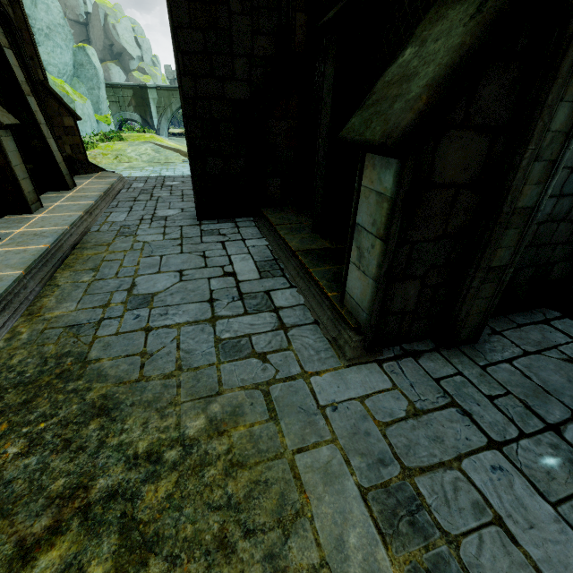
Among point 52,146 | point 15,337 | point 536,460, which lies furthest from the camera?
point 52,146

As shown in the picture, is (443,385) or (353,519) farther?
(443,385)

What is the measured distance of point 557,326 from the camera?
14.0 ft

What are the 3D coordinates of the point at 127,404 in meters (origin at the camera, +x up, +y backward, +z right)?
(-1.22, -2.97, -1.65)

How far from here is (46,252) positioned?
5.50 metres

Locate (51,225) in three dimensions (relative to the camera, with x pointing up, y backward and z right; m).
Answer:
(1.42, -6.64, -5.45)

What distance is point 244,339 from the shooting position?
3873 mm

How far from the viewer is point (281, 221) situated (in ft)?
23.4

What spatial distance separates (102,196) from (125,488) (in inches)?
373

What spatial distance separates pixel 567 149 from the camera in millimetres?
2658

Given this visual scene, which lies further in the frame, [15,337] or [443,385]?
[15,337]

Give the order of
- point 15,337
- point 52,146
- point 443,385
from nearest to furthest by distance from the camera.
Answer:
point 443,385
point 15,337
point 52,146

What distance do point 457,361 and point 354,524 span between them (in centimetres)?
237

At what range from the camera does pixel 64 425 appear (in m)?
2.76

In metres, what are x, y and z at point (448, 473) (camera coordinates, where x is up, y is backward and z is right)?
(-1.61, -2.47, 1.39)

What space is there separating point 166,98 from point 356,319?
36.1 meters

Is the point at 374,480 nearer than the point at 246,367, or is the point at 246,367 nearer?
the point at 374,480

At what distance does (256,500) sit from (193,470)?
1.95ft

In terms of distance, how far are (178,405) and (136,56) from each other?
70.5 metres

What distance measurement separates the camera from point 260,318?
428cm

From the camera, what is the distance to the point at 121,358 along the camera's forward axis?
11.6 feet

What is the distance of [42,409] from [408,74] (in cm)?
474

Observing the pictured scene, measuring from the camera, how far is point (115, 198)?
988 cm
